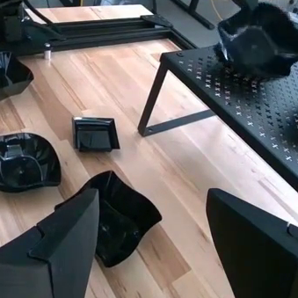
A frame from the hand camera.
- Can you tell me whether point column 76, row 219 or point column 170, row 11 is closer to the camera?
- point column 76, row 219
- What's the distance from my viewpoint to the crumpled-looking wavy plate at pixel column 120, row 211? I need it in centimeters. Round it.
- about 34 centimeters
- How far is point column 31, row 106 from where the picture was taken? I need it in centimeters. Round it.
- about 42 centimeters
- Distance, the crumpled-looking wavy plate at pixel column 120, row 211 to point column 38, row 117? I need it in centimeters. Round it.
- about 19 centimeters
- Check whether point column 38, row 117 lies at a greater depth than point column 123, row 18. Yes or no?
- no
